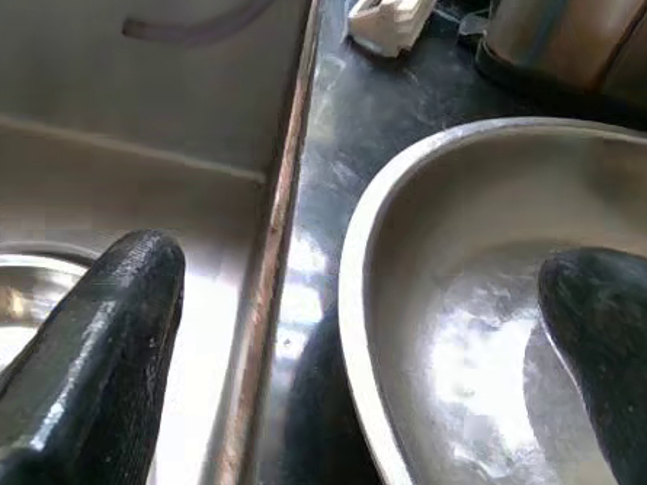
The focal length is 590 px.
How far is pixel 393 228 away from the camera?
0.502 feet

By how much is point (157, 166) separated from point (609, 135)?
15.84 inches

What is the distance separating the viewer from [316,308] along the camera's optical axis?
14.7cm

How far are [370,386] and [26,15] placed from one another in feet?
1.55

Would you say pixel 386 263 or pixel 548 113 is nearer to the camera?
pixel 386 263

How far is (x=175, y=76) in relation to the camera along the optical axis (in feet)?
1.58

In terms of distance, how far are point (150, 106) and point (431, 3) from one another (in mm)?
285

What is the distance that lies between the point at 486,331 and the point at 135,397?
11.3cm

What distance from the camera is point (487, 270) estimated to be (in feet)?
0.58

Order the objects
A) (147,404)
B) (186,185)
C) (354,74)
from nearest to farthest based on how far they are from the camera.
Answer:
1. (147,404)
2. (354,74)
3. (186,185)

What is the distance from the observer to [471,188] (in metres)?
0.18

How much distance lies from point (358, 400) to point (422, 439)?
0.105 feet

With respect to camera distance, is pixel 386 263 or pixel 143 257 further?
pixel 386 263

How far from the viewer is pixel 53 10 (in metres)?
0.45

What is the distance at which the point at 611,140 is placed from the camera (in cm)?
20.1

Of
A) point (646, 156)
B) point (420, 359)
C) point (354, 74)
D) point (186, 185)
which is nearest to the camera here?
point (420, 359)

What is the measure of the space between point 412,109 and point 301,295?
120mm

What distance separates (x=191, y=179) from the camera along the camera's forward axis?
1.689ft

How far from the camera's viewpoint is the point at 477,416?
0.14m

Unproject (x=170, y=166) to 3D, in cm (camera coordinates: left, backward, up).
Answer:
(14.0, -52.0, 7.0)

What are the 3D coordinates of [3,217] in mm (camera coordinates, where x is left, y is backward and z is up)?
(253, -438, 20)

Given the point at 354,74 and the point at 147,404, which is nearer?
the point at 147,404

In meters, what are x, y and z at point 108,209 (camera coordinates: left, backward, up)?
(0.179, -0.469, 0.027)
